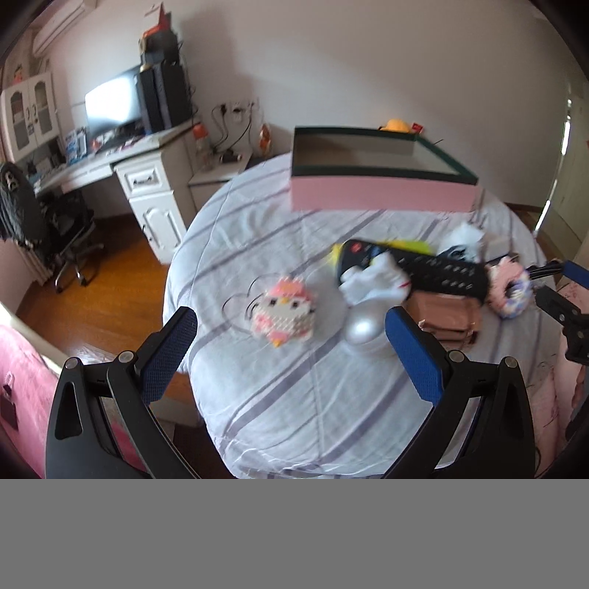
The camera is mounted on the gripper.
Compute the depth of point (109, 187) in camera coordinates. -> 146.1 cm
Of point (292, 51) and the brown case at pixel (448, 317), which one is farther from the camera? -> Point (292, 51)
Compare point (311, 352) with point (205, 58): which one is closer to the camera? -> Point (311, 352)
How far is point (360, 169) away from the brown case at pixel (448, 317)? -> 19.2 cm
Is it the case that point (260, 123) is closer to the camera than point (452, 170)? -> Nope
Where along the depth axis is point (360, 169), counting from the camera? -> 25.0 cm
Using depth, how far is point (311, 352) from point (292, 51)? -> 141.3 cm
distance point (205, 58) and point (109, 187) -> 132.0 cm
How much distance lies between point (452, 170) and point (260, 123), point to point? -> 119.6 cm
